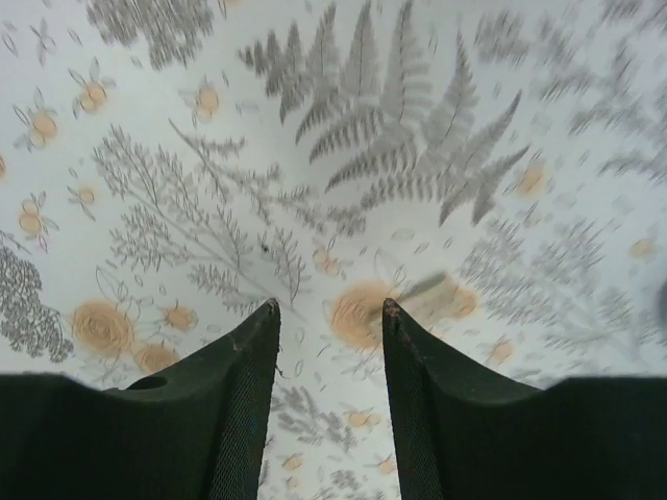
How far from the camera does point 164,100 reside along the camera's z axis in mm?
217

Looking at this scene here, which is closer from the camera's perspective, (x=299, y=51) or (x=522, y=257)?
(x=299, y=51)

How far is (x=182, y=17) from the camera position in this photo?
204mm

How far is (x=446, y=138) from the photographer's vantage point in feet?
0.711

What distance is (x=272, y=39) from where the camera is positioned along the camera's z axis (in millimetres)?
205

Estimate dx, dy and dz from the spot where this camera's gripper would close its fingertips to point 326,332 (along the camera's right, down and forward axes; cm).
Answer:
(-0.3, 3.0, 10.9)

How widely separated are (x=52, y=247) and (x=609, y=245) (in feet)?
1.082

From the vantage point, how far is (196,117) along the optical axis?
21.9cm

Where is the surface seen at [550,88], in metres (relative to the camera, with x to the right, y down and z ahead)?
(0.110, -0.085, 0.206)

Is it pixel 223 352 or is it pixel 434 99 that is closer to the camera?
pixel 223 352

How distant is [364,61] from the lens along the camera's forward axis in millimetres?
207

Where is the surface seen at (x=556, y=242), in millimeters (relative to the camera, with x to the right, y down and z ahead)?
(127, -7, 232)

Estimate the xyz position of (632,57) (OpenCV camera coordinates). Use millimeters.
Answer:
(147, -97, 200)

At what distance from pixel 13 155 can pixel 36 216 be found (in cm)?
3.6

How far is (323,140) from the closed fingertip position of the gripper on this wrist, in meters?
0.108

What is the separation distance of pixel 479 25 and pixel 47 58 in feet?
0.732

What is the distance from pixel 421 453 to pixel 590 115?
206mm

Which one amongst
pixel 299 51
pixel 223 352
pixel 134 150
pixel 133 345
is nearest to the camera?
pixel 223 352

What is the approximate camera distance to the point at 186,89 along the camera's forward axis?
0.705 ft

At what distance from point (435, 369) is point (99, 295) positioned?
242 millimetres

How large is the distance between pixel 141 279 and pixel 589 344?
0.923 ft

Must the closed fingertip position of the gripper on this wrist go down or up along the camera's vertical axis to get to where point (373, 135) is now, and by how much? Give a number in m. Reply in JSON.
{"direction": "up", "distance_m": 0.082}

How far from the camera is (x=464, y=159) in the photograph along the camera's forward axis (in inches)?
8.66

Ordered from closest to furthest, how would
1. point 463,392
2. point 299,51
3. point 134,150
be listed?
point 463,392, point 299,51, point 134,150

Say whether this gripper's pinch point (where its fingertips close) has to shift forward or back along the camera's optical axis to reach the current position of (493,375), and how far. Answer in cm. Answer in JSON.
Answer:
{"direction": "back", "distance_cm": 6.5}

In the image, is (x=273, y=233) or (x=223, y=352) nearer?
(x=223, y=352)

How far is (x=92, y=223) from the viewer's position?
0.242 meters
